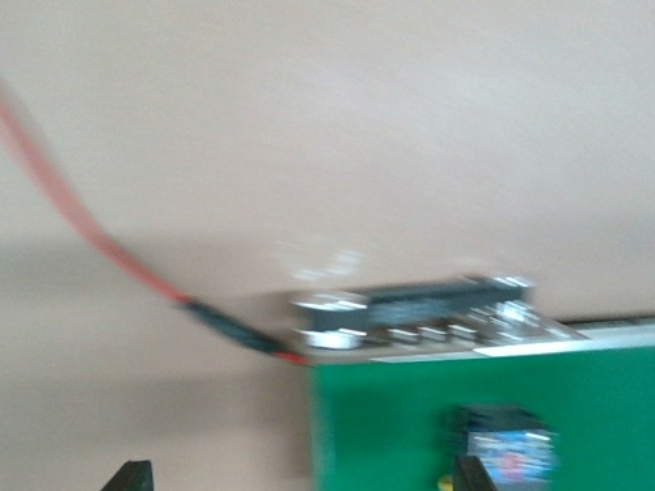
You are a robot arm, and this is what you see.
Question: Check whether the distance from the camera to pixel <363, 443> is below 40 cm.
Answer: Yes.

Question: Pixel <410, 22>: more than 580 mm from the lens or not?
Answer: No.

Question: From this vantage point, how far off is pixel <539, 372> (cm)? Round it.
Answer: Estimated at 24 cm.

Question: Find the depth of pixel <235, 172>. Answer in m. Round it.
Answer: I'd say 0.28 m.

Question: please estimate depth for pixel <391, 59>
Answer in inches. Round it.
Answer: About 11 in.

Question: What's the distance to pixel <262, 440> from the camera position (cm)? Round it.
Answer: The depth is 30 cm.

